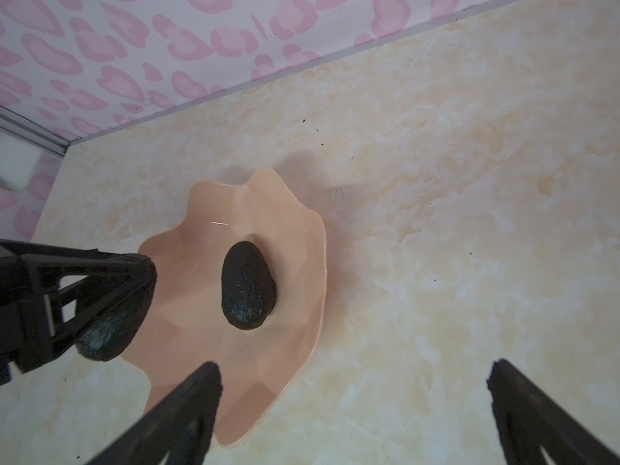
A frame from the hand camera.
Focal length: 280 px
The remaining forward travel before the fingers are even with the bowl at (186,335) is 7 inches.
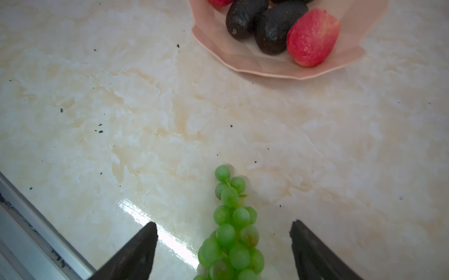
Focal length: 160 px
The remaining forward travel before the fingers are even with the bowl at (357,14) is 8 inches.
